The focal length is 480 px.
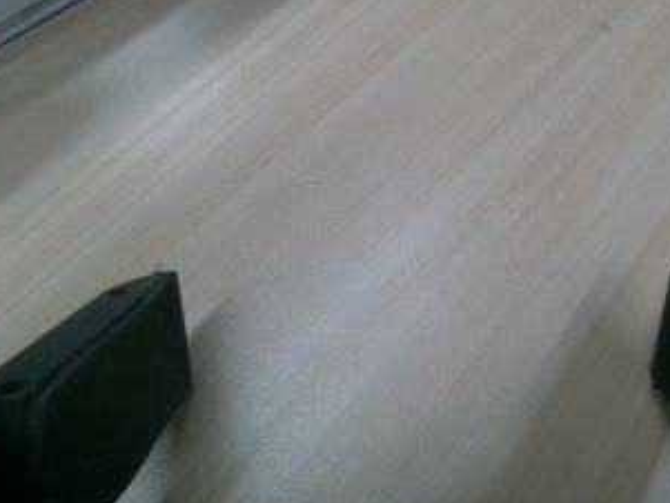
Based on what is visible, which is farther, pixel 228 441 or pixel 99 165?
pixel 99 165

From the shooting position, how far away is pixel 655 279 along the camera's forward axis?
0.348ft

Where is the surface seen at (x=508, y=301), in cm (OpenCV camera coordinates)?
(3.9, 1.1, 10.6)

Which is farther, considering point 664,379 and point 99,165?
point 99,165

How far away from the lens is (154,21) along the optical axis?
0.15m

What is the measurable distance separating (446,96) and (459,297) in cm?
6.0

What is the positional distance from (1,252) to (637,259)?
5.89 inches

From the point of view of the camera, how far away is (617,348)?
10.0 centimetres

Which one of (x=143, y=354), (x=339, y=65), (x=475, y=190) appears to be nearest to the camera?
(x=143, y=354)

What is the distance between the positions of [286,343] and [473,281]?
4.4 cm

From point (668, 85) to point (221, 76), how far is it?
129 millimetres

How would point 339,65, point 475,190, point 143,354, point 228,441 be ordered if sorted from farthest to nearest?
point 339,65 > point 475,190 > point 228,441 > point 143,354

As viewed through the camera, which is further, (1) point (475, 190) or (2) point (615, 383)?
(1) point (475, 190)

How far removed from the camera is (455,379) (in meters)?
0.10

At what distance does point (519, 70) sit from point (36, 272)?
0.14 metres

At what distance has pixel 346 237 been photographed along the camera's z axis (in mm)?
115

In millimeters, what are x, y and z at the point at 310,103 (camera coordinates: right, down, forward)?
(-6, -41, 135)

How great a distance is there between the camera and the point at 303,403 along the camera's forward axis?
0.324ft

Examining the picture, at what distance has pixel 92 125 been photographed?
135 millimetres

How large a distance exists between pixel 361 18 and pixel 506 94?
51 mm

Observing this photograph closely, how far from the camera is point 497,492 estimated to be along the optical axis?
8.9 cm

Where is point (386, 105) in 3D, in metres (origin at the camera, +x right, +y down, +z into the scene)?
(0.014, -0.040, 0.133)

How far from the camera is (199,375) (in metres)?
0.10
